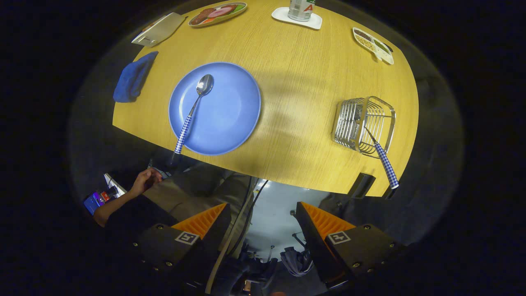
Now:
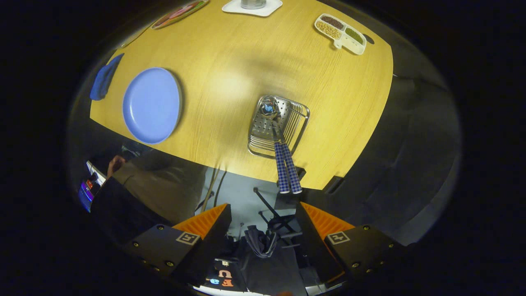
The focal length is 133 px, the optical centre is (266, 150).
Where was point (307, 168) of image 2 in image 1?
[375, 174]
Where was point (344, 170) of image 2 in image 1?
[399, 174]
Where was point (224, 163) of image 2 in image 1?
[304, 177]
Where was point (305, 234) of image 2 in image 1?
on the gripper
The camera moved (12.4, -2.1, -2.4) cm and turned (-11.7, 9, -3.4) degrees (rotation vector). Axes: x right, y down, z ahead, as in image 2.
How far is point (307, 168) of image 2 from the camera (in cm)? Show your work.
Match in image 1: (375, 174)
Lens distortion: too large to triangulate
Estimated depth ≈ 32.0 cm
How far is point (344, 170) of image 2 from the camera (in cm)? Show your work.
Match in image 1: (399, 174)
Lens distortion: too large to triangulate
Estimated depth ≈ 34.4 cm
